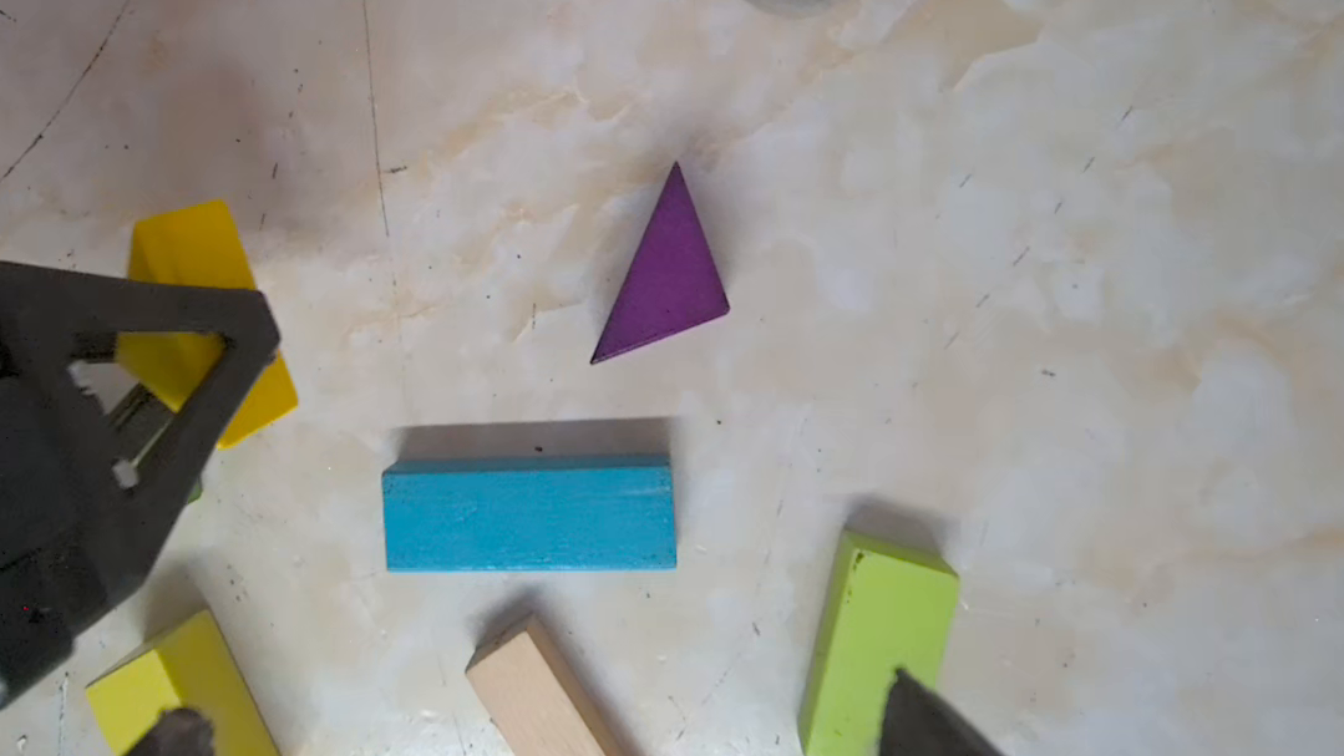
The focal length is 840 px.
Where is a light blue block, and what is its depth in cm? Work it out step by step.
Position in the image: (472, 513)
Opposite edges: (384, 516), (674, 512)
Apparent span = √((674 − 384)² + (516 − 512)²) = 290 px
Actual span ≈ 8.9 cm
Depth = focal length × actual span ÷ apparent span = 840 × 8.9 ÷ 290 = 25.8 cm
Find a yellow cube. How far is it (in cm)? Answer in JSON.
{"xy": [182, 675], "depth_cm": 26.3}
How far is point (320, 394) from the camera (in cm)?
28.1
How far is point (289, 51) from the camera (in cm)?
28.1
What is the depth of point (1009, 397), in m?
0.247
